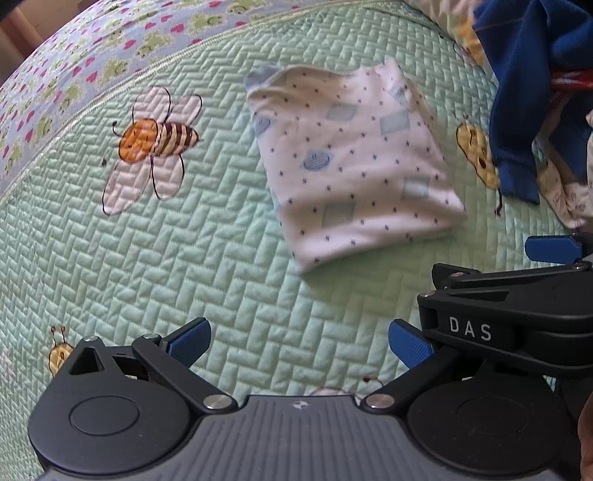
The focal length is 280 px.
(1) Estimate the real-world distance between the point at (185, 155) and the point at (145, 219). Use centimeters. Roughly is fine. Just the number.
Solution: 8
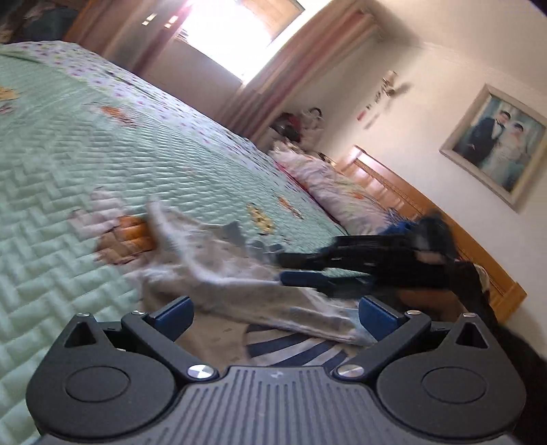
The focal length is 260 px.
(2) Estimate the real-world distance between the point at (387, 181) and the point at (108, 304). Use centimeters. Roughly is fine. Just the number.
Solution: 190
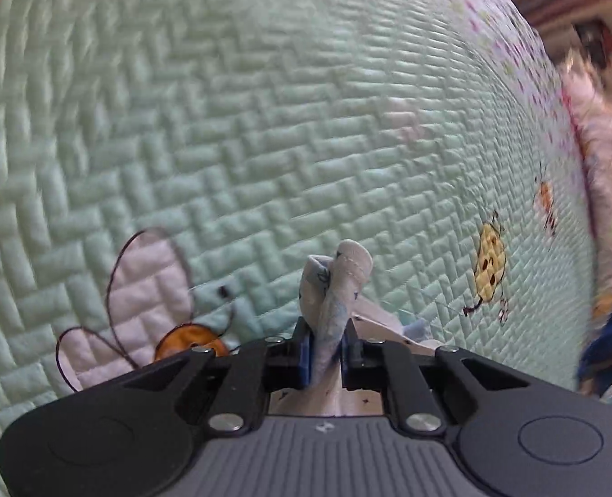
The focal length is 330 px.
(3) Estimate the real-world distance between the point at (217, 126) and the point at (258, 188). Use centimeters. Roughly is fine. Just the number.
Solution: 5
